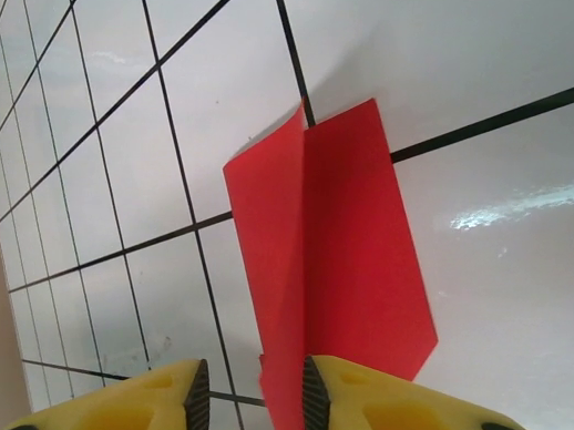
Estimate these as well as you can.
tcp to the red paper at [337, 286] along the approach axis, how far
Use centimetres. -> 8.3
Is the red paper at [337, 286] on the left or right of the gripper as seen in the photo? -> right
